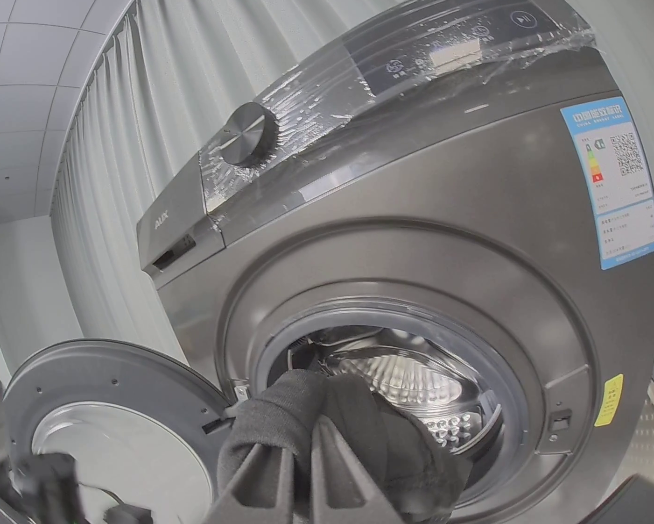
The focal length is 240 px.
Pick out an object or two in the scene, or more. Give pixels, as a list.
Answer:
- bunched cloth [369,436]

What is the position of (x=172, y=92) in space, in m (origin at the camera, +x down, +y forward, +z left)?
(-0.841, 0.900, 0.703)

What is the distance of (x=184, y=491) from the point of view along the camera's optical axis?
23.0cm

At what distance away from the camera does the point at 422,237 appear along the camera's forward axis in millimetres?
174

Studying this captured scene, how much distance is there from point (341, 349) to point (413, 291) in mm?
426

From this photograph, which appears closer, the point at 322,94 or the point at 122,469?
the point at 322,94

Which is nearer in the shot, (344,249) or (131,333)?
(344,249)

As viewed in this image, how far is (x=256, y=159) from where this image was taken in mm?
195

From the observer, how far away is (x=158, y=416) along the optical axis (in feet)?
0.770

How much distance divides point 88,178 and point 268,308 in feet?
7.950

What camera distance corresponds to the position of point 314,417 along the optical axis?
8.3 centimetres

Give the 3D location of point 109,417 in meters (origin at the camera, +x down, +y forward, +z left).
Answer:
(0.203, 0.203, 0.284)

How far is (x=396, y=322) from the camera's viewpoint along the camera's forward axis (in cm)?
19.1

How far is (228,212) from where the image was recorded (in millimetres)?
229

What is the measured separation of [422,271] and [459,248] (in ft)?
0.106

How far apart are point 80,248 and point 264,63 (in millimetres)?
2655

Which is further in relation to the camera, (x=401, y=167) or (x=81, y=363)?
(x=81, y=363)

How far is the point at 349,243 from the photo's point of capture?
20.0 cm
